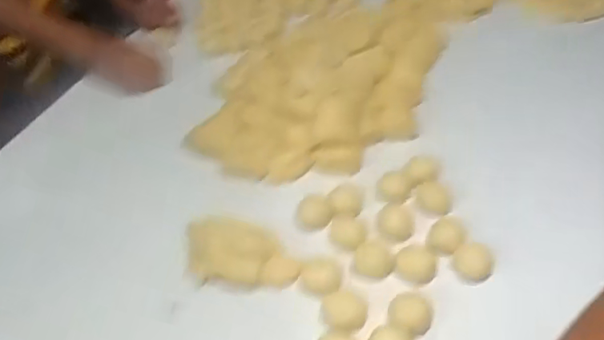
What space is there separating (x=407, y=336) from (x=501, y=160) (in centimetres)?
79.1

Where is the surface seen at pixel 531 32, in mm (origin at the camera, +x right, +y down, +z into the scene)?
(480, -287, 1129)

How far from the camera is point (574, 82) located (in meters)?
1.23

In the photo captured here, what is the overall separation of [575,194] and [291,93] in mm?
845

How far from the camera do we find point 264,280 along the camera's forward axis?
2.097 feet

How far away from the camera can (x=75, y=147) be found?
2.667ft

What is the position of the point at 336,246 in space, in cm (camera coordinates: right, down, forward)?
(4.3, 9.6, 67.6)

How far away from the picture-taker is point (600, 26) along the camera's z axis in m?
1.19

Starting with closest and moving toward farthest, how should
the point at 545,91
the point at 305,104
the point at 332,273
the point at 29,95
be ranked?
the point at 332,273 → the point at 305,104 → the point at 29,95 → the point at 545,91

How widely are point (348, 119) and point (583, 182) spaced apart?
0.82 meters

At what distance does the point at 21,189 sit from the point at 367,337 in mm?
519

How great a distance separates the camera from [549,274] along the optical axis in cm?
135.8

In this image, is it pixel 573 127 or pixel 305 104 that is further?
pixel 573 127

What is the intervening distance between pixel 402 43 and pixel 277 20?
31.5 cm

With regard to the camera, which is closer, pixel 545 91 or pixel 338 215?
pixel 338 215

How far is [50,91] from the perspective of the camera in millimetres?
1044

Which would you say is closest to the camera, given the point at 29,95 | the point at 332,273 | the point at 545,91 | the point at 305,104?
the point at 332,273

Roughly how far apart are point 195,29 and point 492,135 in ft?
2.27

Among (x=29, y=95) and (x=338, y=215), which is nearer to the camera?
(x=338, y=215)

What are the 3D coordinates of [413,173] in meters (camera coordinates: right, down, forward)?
(0.157, 0.005, 0.762)

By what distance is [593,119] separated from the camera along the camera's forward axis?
1275 millimetres

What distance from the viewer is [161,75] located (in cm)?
99.7

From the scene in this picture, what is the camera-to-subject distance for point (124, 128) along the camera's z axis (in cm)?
85.7
